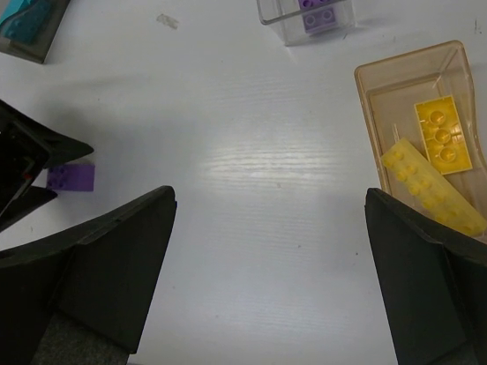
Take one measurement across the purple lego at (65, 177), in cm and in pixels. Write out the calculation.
Real size ~ 4.9 cm
Endpoints: (48, 177), (93, 177)
Size in pixels = 93 - 48 = 45 px
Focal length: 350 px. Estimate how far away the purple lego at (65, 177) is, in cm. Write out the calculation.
Distance = focal length * real size / size in pixels = 350 * 4.9 / 45 = 38.1 cm
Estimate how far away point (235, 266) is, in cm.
35.3
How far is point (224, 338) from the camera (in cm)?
35.0
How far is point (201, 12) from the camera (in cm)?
38.4
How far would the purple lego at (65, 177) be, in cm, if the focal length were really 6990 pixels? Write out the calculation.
Distance = focal length * real size / size in pixels = 6990 * 4.9 / 45 = 761.1 cm
